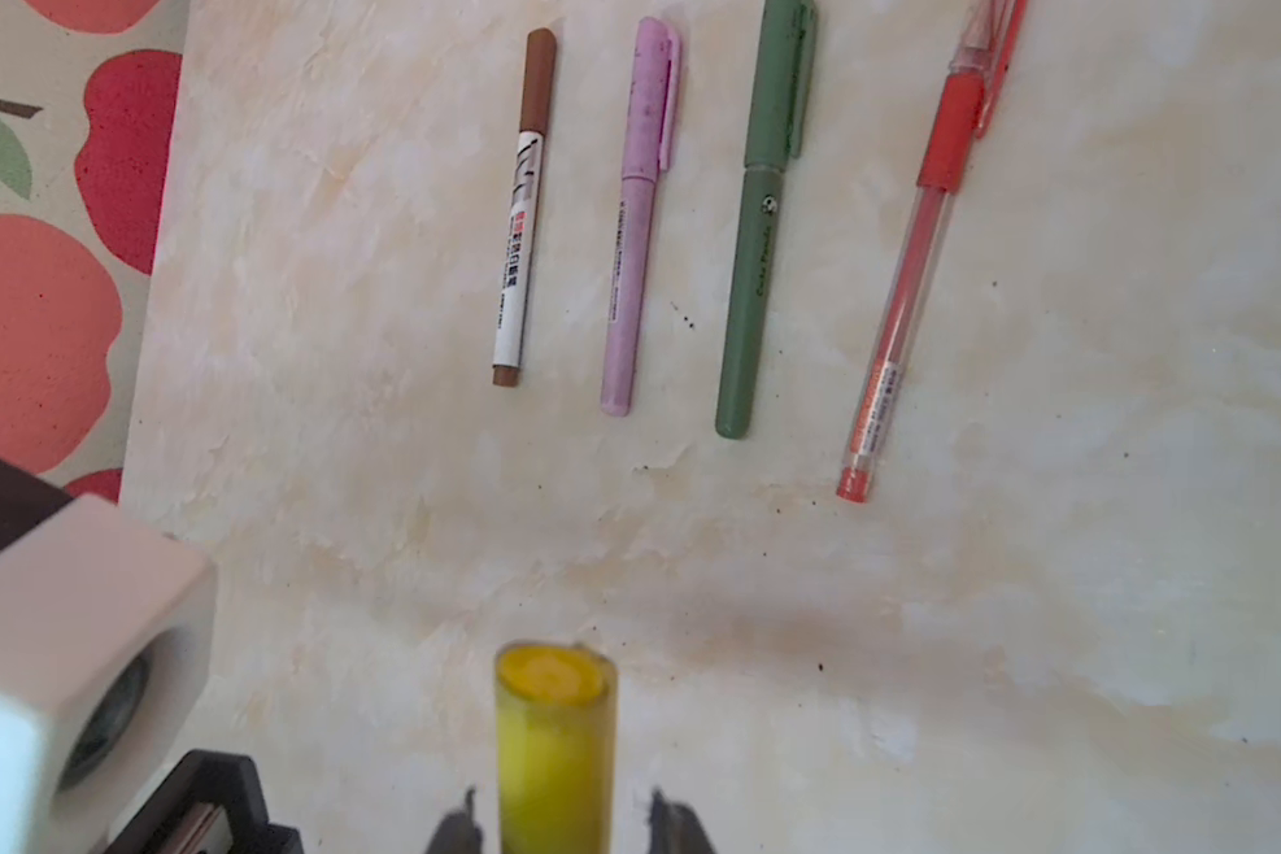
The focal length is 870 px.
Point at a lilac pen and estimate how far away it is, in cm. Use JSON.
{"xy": [656, 40], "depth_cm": 31.9}
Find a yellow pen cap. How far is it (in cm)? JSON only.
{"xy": [552, 678], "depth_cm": 8.2}
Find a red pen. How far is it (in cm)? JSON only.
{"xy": [976, 73], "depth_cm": 23.7}
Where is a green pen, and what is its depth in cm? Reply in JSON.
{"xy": [785, 51], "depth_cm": 27.8}
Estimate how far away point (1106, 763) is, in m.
0.198
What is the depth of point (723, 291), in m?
0.294
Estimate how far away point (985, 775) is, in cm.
21.5
